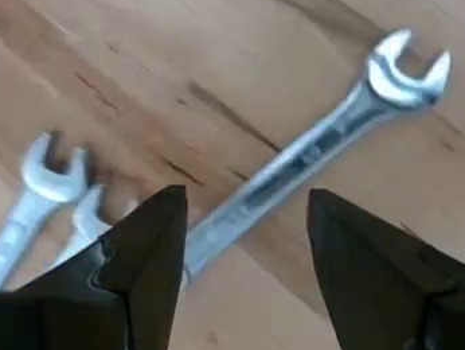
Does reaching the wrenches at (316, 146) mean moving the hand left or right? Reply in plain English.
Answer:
Right, judging by the image.
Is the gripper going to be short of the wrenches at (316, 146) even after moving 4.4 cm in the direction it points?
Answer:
no
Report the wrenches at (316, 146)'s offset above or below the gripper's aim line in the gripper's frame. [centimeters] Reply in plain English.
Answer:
Nudge it 0.5 cm up.
